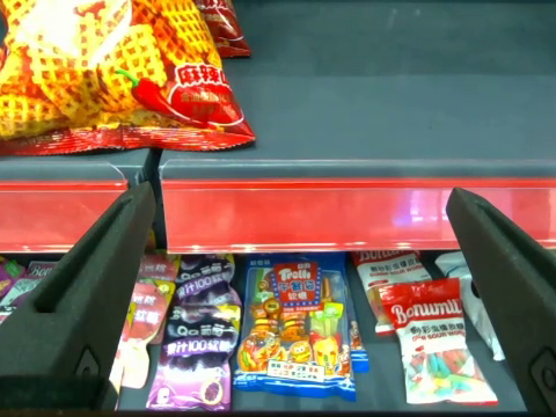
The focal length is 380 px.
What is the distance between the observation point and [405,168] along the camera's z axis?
9.42 inches

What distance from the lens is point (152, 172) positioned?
9.70 inches

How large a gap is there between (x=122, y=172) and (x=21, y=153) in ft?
0.23

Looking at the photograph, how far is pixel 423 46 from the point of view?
341mm

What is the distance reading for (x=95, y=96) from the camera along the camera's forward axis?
0.23 m

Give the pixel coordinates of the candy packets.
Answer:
(293, 330)

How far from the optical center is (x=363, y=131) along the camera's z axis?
25.9cm

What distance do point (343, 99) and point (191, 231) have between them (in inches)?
5.80

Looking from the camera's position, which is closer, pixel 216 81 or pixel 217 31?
pixel 216 81

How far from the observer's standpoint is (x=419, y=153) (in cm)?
24.4

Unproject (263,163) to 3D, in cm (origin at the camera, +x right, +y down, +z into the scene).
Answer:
(-0.9, -2.8, 23.9)

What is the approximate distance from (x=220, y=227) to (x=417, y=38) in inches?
10.16

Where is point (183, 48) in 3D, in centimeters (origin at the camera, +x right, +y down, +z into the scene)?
(-5.8, -9.9, 23.2)

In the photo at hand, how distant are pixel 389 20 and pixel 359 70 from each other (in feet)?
0.37

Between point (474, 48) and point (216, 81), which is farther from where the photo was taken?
point (474, 48)

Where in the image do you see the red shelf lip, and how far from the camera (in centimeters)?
(370,214), 25.7 centimeters

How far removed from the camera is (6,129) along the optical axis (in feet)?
0.77

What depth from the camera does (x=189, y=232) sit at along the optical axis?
0.26 m
